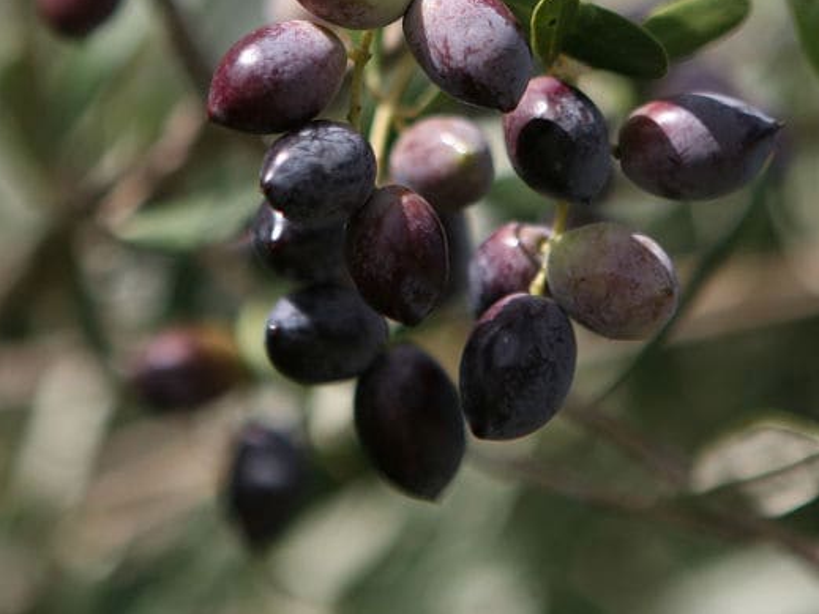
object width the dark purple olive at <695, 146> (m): 0.015
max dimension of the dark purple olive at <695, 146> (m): 0.022
